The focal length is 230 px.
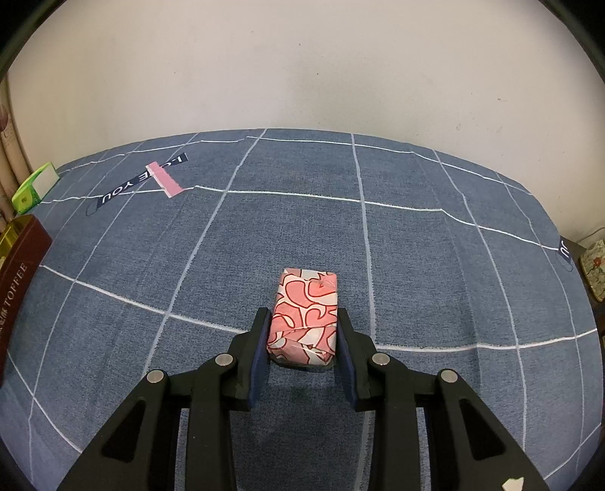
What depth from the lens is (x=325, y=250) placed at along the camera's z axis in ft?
0.531

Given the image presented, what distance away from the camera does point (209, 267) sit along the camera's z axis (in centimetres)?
15.2

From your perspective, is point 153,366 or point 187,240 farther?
point 187,240

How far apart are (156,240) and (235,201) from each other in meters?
0.078

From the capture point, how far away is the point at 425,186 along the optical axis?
21.9 cm

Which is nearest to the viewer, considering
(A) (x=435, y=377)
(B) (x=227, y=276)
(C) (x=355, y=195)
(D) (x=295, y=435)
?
(A) (x=435, y=377)

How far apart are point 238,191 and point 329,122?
18.8cm

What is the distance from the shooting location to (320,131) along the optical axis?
302 millimetres

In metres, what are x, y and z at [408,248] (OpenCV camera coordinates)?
(0.082, -0.006, 0.164)

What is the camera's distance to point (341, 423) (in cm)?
9.2

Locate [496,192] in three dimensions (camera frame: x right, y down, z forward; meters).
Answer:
(0.273, -0.089, 0.231)

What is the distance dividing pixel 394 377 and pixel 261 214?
15.5 centimetres

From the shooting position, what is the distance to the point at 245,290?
5.56 inches

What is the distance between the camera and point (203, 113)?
301 millimetres

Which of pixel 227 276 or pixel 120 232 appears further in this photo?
pixel 120 232

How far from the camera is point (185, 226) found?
178 mm

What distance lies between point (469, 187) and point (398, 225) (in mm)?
154

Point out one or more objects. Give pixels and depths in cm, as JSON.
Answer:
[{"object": "blue checked tablecloth", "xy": [416, 242], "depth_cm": 16.8}]
